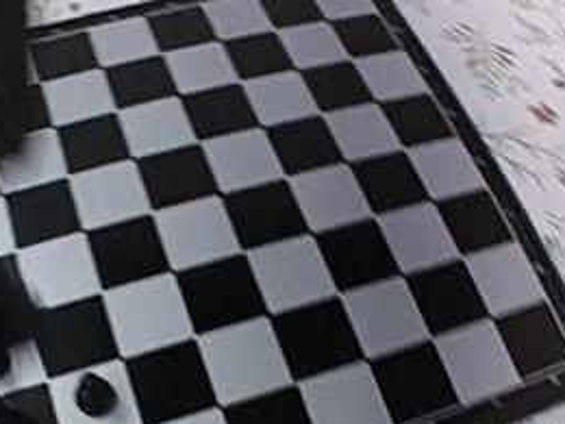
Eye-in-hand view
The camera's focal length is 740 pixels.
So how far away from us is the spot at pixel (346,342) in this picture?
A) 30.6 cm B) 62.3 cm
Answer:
A
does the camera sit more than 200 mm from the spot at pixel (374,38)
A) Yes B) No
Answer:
A
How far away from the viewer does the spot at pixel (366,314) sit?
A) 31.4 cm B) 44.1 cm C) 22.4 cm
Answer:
A
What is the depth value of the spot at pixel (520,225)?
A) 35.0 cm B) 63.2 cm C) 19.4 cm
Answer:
A
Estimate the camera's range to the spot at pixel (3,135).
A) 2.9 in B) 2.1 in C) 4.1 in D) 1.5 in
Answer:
A
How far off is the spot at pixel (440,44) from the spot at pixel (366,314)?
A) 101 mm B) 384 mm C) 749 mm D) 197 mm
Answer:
D
